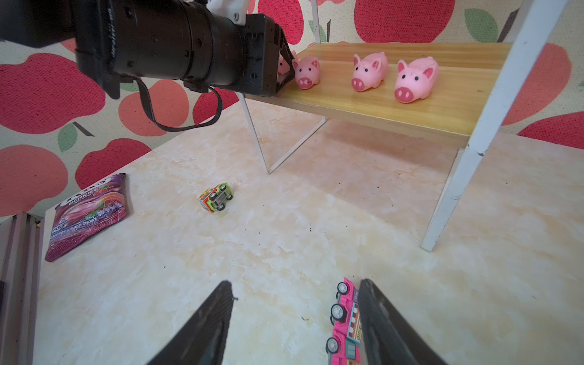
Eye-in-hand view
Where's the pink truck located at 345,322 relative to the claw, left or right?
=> right
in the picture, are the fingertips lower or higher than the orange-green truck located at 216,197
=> lower
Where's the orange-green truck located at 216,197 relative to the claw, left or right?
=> left
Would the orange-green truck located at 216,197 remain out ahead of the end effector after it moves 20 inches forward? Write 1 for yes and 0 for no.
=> 0
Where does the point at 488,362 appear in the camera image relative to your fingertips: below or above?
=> below
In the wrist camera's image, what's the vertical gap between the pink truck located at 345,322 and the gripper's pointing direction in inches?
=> down: 4.7 inches
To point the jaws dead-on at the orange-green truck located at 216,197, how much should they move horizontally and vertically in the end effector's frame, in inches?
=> left: 5.4 inches, down: 4.1 inches
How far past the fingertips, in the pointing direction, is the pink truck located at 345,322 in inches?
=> 2.2 inches
